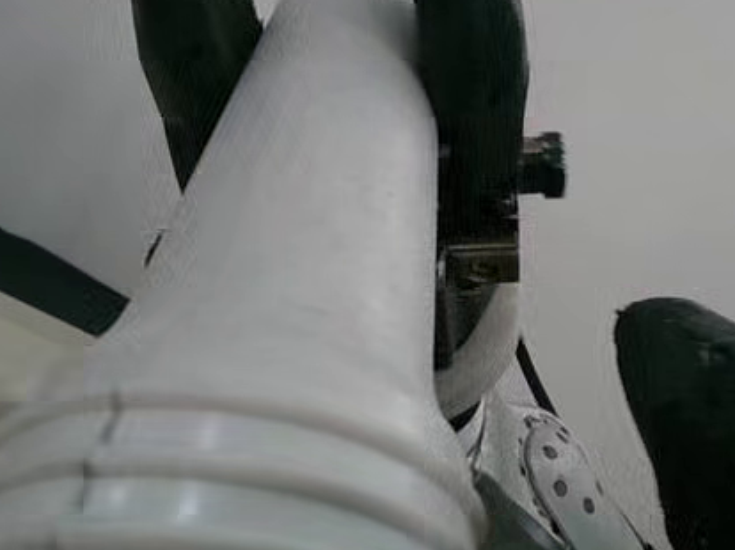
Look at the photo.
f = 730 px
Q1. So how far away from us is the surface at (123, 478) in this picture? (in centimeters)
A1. 6.3 centimeters

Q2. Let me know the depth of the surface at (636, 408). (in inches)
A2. 3.4 inches

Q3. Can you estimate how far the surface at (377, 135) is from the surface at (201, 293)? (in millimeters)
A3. 25 millimeters

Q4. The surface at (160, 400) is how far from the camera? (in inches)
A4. 2.6 inches

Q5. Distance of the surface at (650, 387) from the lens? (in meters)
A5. 0.082 meters

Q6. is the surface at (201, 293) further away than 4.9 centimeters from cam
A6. yes

